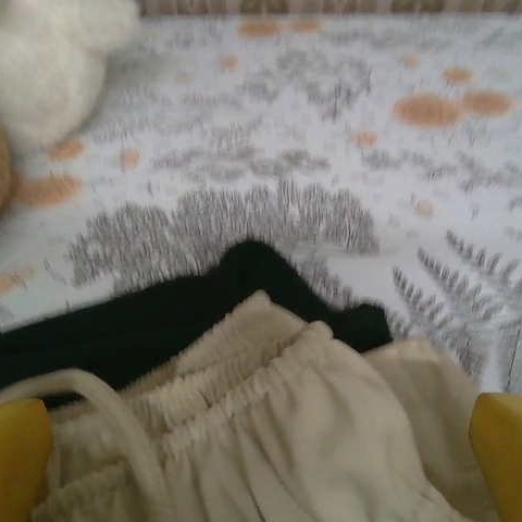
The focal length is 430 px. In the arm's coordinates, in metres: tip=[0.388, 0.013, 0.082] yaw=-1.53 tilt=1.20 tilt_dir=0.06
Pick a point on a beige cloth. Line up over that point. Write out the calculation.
Beige cloth: pixel (270, 421)
Where the gripper would land: (261, 437)
Offset right in the picture: about 0.002 m
Offset up in the picture: about 0.003 m
Picture right, in the arm's axes = (cos(yaw), sin(yaw)) = (cos(-1.53), sin(-1.53)) = (0.041, -0.999)
Picture up, in the arm's axes = (-sin(yaw), cos(yaw)) = (0.999, 0.041)
Move = offset right * picture right + offset up * picture up = 0.002 * (0.041, -0.999) + 0.003 * (0.999, 0.041) = (0.003, -0.002) m
New position = tip + move = (0.388, 0.013) + (0.003, -0.002) = (0.391, 0.011) m
Distance to move = sqrt(0.003^2 + (-0.002)^2) = 0.004 m
Already lined up (within 0.02 m)? 0.004 < 0.02, so yes
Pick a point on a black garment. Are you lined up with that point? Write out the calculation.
Black garment: pixel (122, 337)
Where the gripper would land: (261, 437)
Offset right in the picture: about -0.053 m
Offset up in the picture: about 0.049 m
Picture right, in the arm's axes = (cos(yaw), sin(yaw)) = (cos(-1.53), sin(-1.53)) = (0.041, -0.999)
Picture up, in the arm's axes = (-sin(yaw), cos(yaw)) = (0.999, 0.041)
Move = offset right * picture right + offset up * picture up = -0.053 * (0.041, -0.999) + 0.049 * (0.999, 0.041) = (0.047, 0.055) m
New position = tip + move = (0.388, 0.013) + (0.047, 0.055) = (0.435, 0.068) m
Distance to move = sqrt(0.047^2 + 0.055^2) = 0.072 m
Lined up (within 0.02 m)? 0.072 >= 0.02, so no
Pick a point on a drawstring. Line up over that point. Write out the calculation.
Drawstring: pixel (136, 446)
Where the gripper would land: (261, 437)
Offset right in the picture: about -0.030 m
Offset up in the picture: about -0.003 m
Picture right, in the arm's axes = (cos(yaw), sin(yaw)) = (cos(-1.53), sin(-1.53)) = (0.041, -0.999)
Picture up, in the arm's axes = (-sin(yaw), cos(yaw)) = (0.999, 0.041)
Move = offset right * picture right + offset up * picture up = -0.030 * (0.041, -0.999) + (-0.003) * (0.999, 0.041) = (-0.004, 0.030) m
New position = tip + move = (0.388, 0.013) + (-0.004, 0.030) = (0.384, 0.043) m
Distance to move = sqrt((-0.004)^2 + 0.030^2) = 0.030 m
Already lined up (within 0.02 m)? 0.030 >= 0.02, so no
